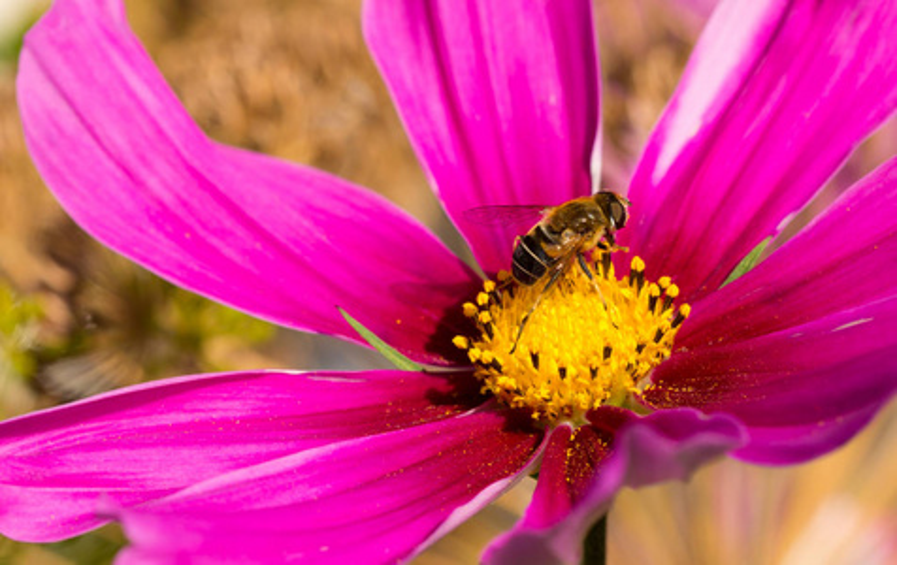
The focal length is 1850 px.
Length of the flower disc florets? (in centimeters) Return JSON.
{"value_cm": 2.0}
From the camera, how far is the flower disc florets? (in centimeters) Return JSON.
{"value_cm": 16.8}
